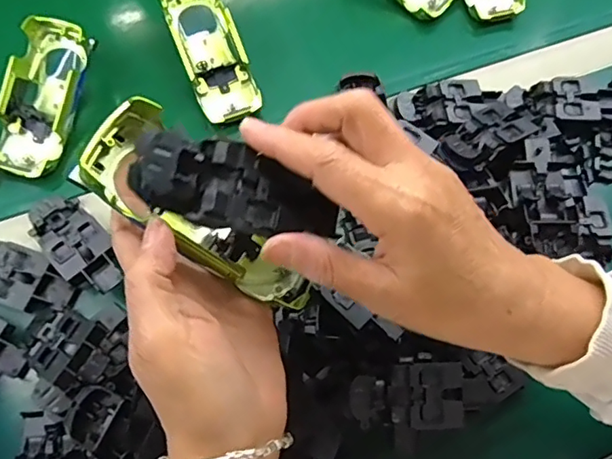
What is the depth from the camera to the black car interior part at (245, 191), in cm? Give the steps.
Edges: (129, 164), (338, 214)
Physical size across the view ~ 10.0 cm
Size in pixels = sqrt((338 - 129)**2 + (214 - 164)**2) = 215 px
Focal length ~ 530 px
Depth = focal length * physical size / size in pixels = 530 * 10.0 / 215 = 24.7 cm
